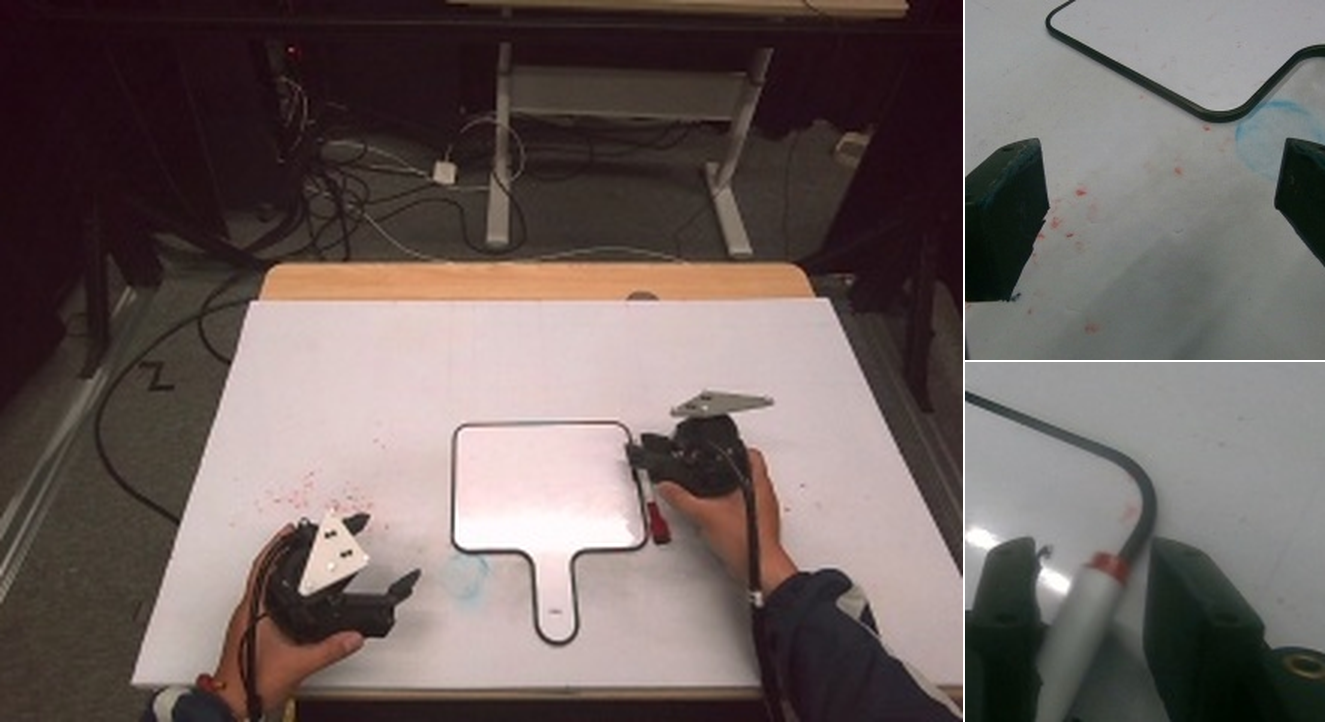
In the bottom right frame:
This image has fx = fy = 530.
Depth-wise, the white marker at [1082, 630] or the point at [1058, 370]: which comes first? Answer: The white marker at [1082, 630]
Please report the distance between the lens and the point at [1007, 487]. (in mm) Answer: 136 mm
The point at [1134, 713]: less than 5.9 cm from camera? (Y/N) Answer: N
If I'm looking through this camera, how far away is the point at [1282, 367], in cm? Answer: 16.9 cm
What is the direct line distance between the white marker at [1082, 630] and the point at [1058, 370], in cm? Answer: 10.4 cm
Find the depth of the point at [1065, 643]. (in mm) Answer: 88 mm
